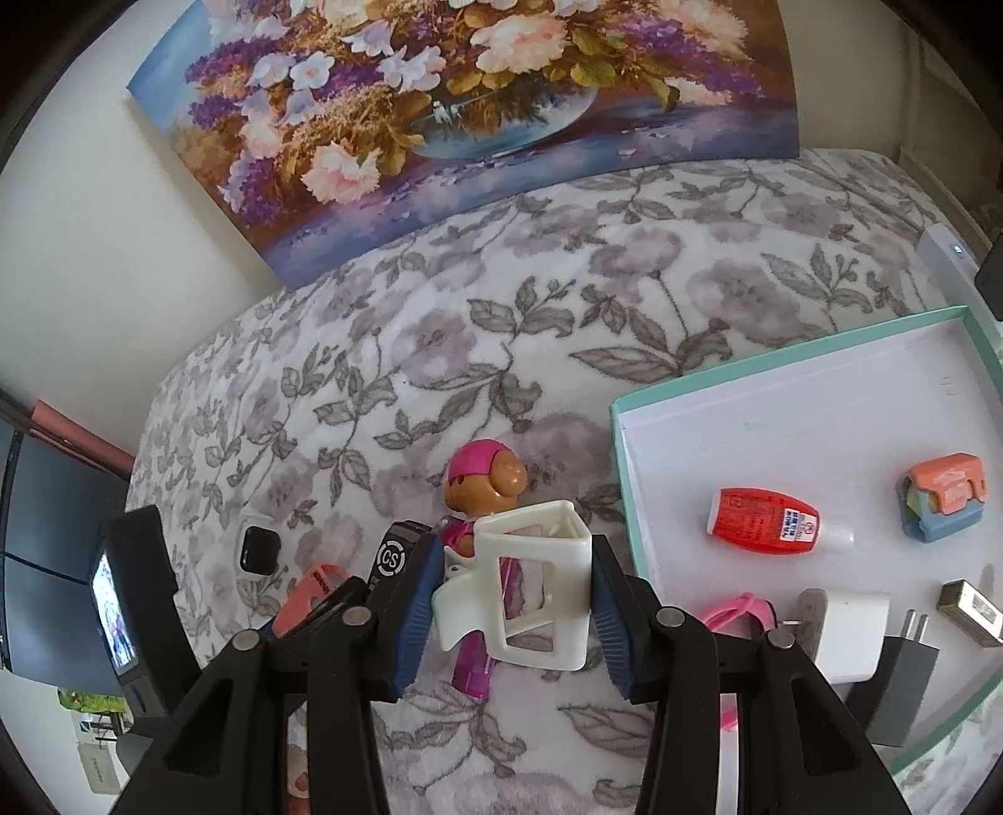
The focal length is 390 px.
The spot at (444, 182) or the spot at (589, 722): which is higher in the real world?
The spot at (444, 182)

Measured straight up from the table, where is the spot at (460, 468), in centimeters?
3.6 centimeters

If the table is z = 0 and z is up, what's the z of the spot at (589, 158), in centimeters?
1.8 centimeters

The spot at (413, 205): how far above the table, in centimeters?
2.6 centimeters

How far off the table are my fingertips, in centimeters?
6.4 centimeters

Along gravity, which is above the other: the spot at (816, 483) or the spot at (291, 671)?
The spot at (291, 671)

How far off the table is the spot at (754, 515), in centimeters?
2.2 centimeters

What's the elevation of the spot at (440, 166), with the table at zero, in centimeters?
5.3 centimeters

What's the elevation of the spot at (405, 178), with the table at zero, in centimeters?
5.6 centimeters

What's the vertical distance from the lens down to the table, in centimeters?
19.0 centimeters

